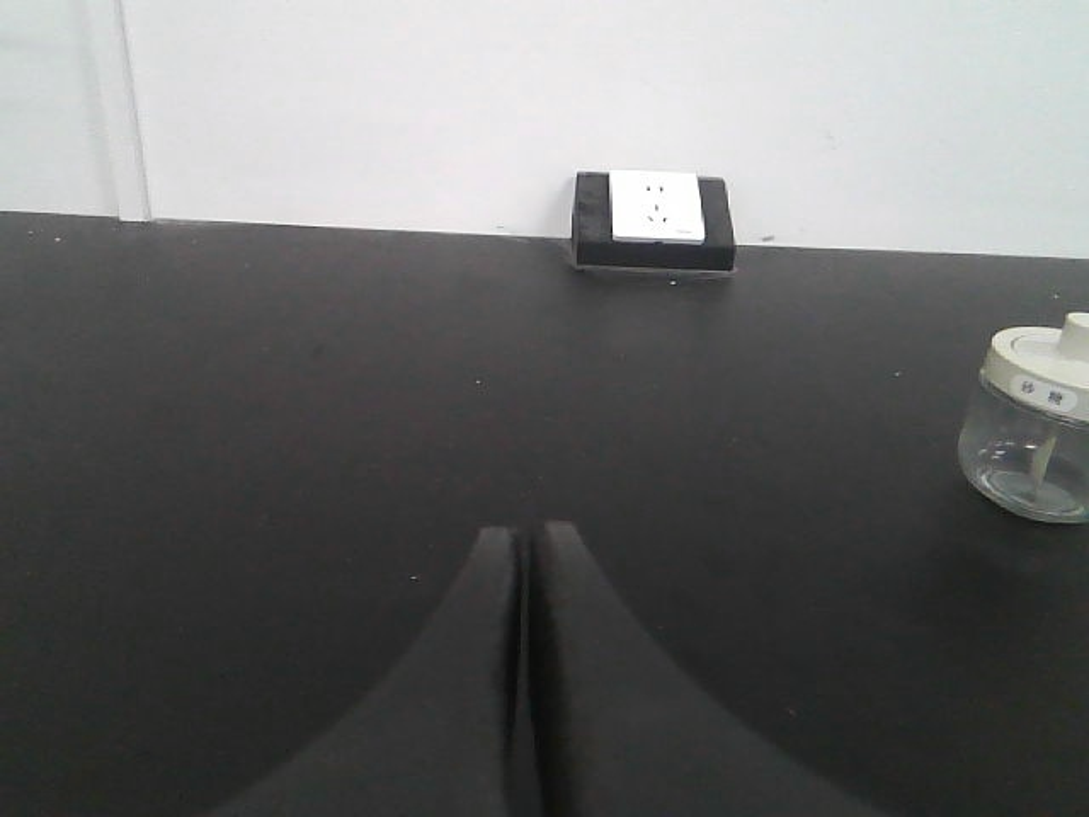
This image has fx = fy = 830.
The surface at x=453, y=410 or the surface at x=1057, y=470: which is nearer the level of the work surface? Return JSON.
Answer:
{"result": "surface at x=453, y=410"}
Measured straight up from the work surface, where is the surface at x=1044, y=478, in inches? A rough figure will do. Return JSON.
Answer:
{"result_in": 1}
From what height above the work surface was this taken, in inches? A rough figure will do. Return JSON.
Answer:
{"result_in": 10}
